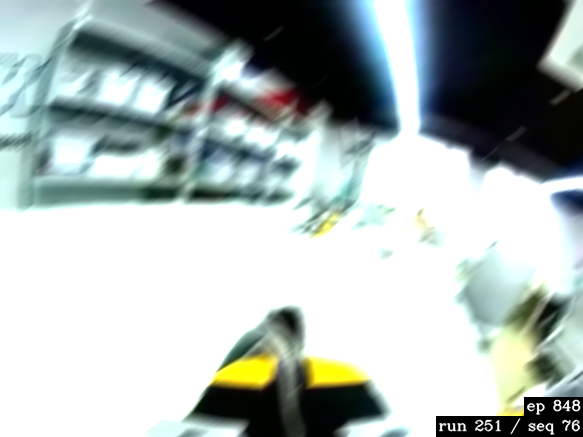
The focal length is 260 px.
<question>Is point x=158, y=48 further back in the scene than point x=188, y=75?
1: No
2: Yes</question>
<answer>1</answer>
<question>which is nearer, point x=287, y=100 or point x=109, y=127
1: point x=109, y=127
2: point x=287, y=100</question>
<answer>1</answer>
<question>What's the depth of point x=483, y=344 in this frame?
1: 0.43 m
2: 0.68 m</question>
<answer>2</answer>
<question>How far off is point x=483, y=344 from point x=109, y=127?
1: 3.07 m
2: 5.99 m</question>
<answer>1</answer>
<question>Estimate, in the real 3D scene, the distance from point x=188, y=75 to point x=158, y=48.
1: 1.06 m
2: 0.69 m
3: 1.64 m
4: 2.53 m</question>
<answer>2</answer>
